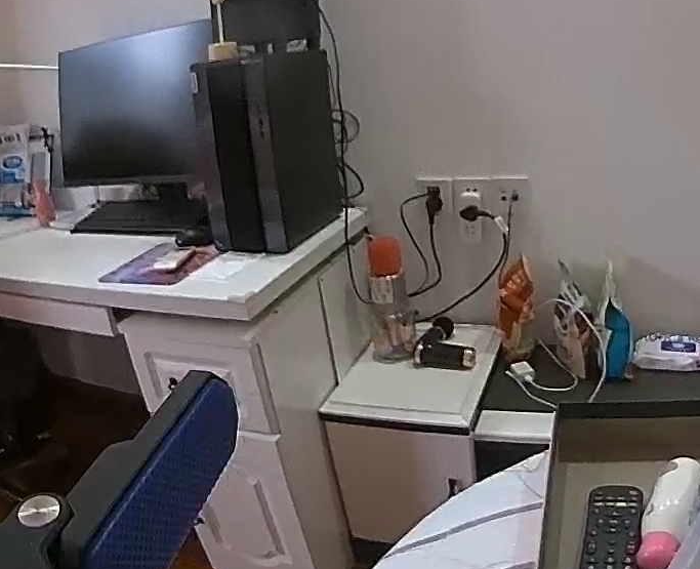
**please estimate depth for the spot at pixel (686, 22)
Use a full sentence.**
Seen from the camera, the spot at pixel (686, 22) lies at a depth of 1.02 m.

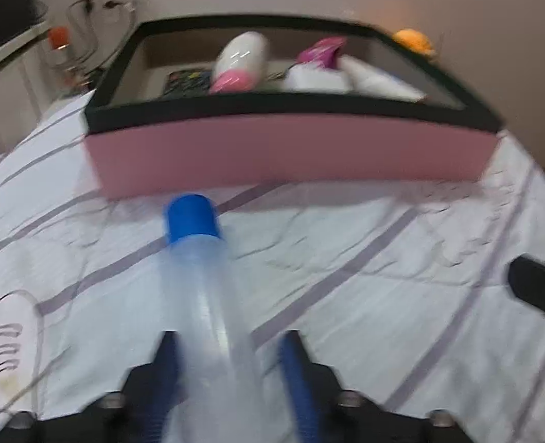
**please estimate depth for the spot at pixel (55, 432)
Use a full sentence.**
Seen from the camera, the spot at pixel (55, 432) lies at a depth of 0.05 m.

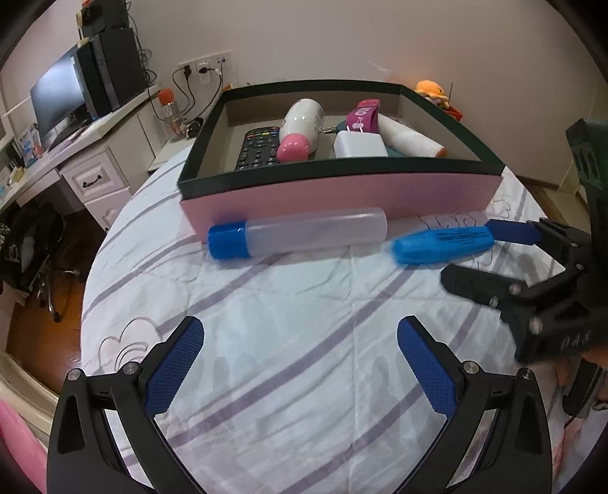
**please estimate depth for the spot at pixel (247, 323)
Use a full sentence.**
Seen from the camera, the spot at pixel (247, 323) lies at a depth of 0.14 m.

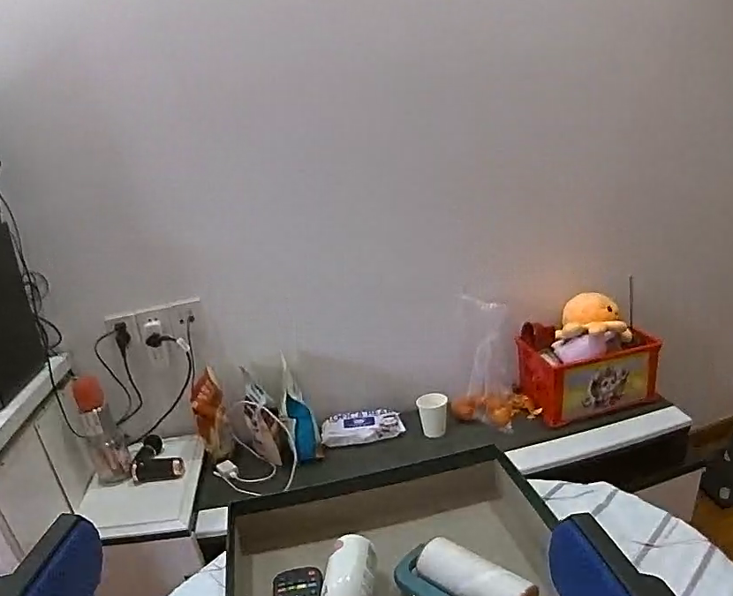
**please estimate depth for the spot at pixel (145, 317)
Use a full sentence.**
Seen from the camera, the spot at pixel (145, 317) lies at a depth of 1.23 m.

